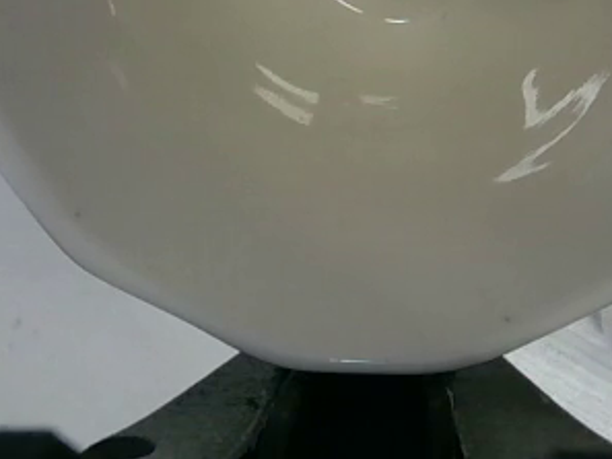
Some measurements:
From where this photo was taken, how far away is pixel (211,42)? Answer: approximately 10.7 cm
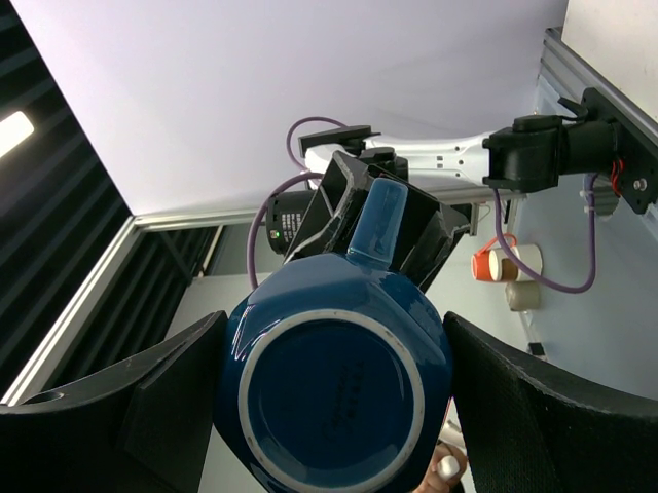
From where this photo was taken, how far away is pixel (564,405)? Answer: approximately 6.2 cm
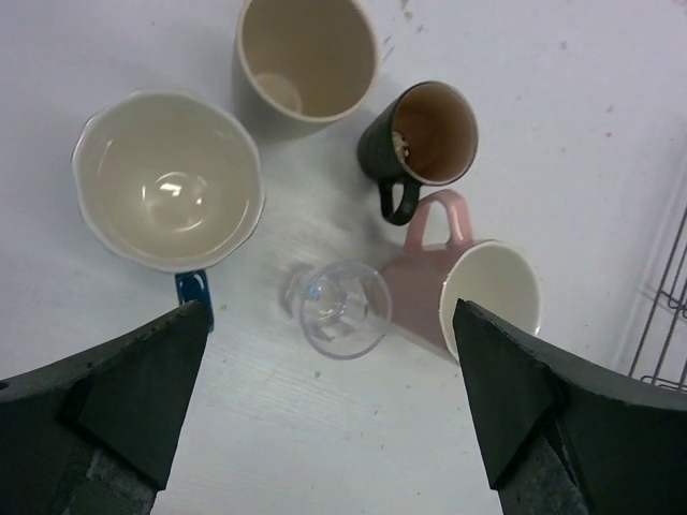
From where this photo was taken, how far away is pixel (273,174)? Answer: approximately 31.8 cm
